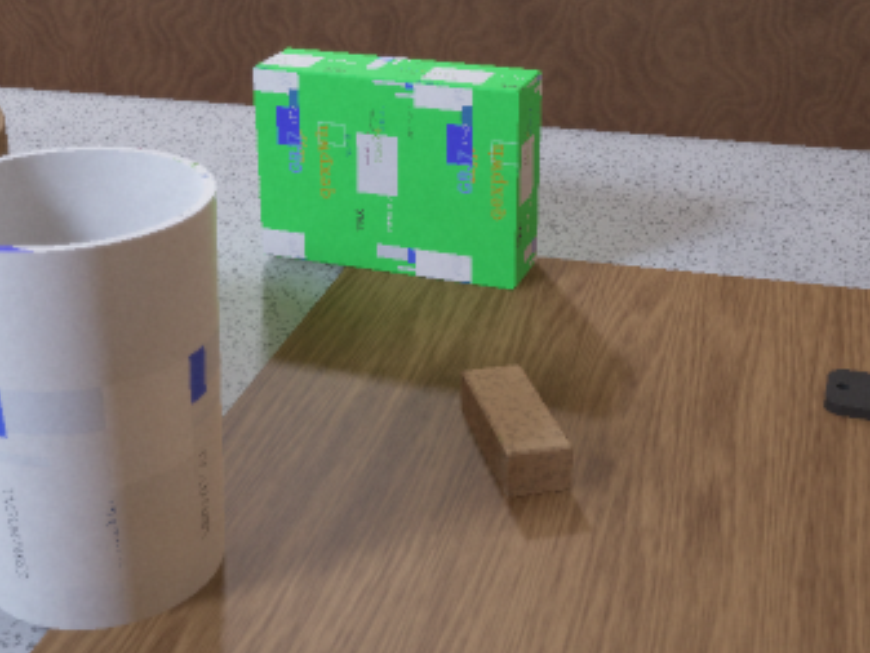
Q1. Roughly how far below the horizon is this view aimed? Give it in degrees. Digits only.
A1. 26

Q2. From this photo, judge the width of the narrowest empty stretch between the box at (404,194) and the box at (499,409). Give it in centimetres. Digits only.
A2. 8.6

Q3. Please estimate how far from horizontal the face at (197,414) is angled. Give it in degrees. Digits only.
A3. 87

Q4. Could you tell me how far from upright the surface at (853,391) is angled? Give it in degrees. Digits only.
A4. 89

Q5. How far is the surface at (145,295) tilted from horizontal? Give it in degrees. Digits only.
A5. 88

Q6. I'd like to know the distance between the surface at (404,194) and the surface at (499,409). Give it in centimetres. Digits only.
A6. 13.4

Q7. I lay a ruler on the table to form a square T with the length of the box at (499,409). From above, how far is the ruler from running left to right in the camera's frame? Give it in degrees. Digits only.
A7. 13

